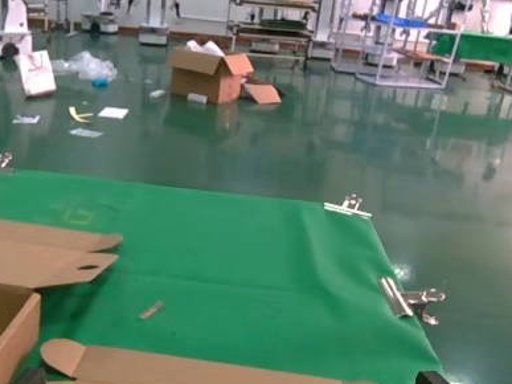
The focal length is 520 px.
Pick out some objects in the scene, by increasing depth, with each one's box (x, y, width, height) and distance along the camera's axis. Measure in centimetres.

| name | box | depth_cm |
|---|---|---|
| silver metal clip | [380, 277, 66, 47] | 60.6 |
| open brown cardboard box | [168, 46, 85, 59] | 439.7 |
| clear plastic bag | [52, 50, 66, 32] | 514.5 |

